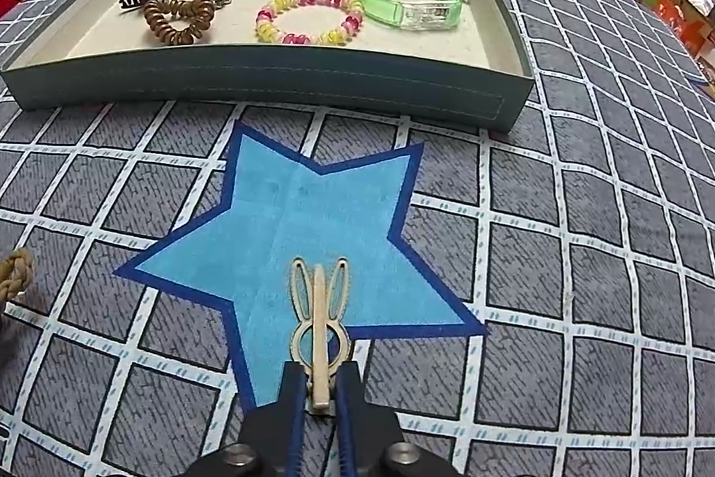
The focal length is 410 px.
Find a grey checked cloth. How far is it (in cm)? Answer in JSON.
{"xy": [560, 285], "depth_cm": 14.2}
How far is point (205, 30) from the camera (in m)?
0.198
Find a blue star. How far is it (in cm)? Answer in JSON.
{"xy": [302, 219], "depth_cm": 15.5}
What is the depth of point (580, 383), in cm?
12.5
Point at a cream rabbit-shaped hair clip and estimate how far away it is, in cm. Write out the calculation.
Position in the image: (320, 322)
Edges: (292, 335), (347, 334)
Apparent size = √((347 - 292)² + (335 - 334)²) = 55 px
Real size ≈ 1.8 cm
Depth = focal length · real size / apparent size = 410 · 1.8 / 55 = 13.4 cm
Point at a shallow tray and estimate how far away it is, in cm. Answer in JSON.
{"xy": [262, 86], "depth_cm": 17.5}
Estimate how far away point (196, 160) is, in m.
0.168
